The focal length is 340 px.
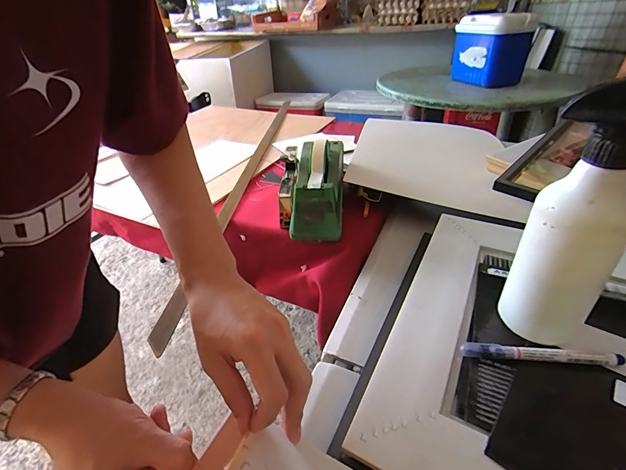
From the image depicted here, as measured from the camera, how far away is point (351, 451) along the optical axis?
27.1 cm

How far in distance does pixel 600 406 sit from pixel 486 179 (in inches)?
16.93

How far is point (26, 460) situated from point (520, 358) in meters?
1.27

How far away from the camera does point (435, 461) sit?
26.4cm

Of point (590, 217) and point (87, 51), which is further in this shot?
point (590, 217)

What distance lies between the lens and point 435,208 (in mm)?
570

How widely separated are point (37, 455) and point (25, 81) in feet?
3.96

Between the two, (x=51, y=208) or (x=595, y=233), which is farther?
(x=595, y=233)

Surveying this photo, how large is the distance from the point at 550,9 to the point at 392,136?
206.2cm

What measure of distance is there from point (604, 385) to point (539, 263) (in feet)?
0.39

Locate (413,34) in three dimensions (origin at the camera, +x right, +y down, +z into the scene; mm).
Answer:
(712, -1426, 2383)

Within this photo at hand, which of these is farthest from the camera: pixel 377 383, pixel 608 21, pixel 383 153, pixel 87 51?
pixel 608 21

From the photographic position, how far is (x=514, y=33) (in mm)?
1427

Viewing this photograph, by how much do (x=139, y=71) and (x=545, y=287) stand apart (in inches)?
15.49

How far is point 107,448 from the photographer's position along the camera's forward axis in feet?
0.78

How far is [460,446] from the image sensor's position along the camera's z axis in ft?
0.89

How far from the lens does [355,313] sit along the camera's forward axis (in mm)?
439

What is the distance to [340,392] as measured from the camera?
358mm

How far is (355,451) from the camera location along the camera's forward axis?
0.891ft

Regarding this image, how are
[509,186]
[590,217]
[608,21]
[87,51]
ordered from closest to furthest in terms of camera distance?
[87,51], [590,217], [509,186], [608,21]

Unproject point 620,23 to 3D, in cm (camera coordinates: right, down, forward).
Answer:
(151.4, -104.6, 170.5)

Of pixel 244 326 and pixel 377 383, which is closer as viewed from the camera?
pixel 244 326

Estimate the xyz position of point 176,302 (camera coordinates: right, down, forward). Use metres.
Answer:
(-0.171, 0.084, 0.421)
